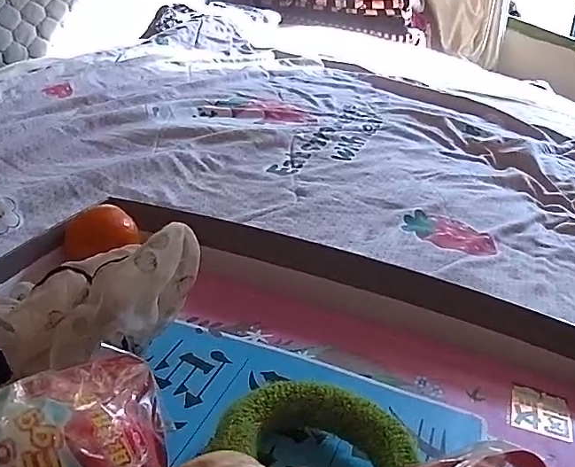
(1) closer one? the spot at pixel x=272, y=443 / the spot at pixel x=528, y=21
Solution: the spot at pixel x=272, y=443
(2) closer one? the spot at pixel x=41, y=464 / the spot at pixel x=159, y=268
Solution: the spot at pixel x=41, y=464
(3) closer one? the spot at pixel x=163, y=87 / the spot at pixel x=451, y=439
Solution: the spot at pixel x=451, y=439
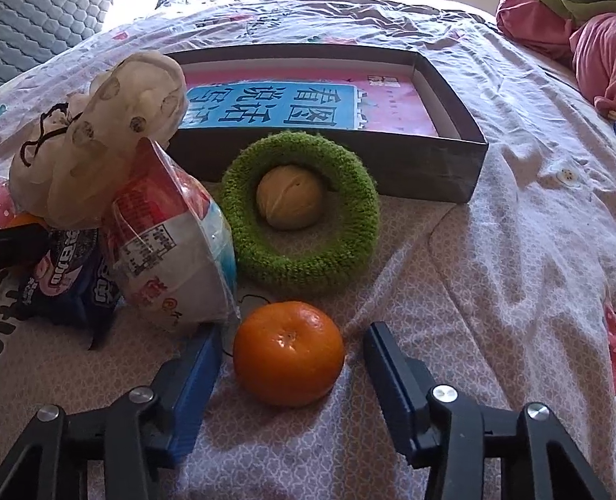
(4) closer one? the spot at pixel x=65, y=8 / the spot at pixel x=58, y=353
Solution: the spot at pixel x=58, y=353
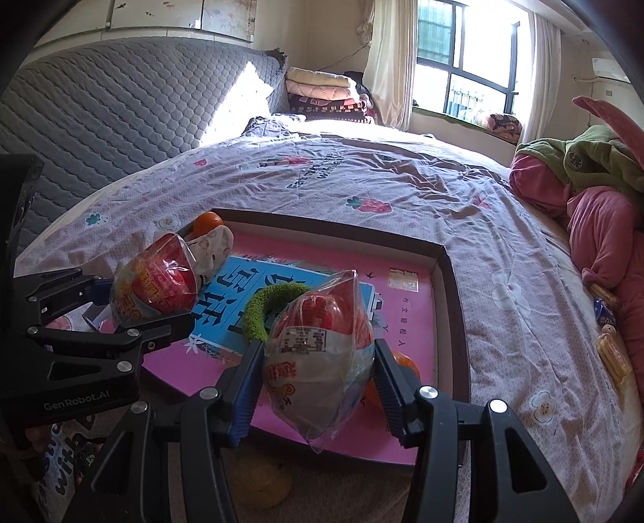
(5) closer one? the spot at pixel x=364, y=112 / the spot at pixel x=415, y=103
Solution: the spot at pixel x=364, y=112
